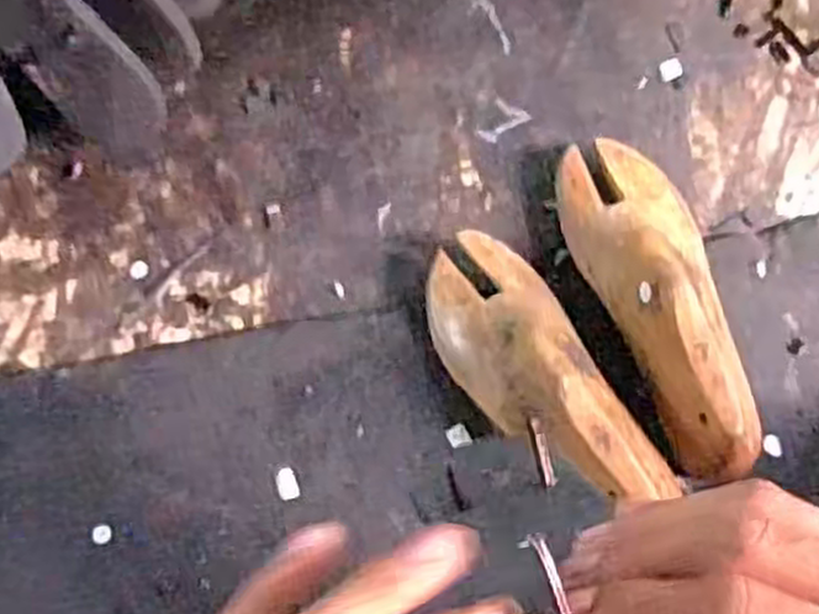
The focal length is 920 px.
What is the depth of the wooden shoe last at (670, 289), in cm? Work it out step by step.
Edge pixels: (574, 144), (741, 480)
Physical size ≈ 23.0 cm
Size in the image = √((741 − 574)² + (480 − 144)²) = 375 px
Distance from the camera = focal length × physical size / size in the image = 920 × 23.0 / 375 = 56.4 cm
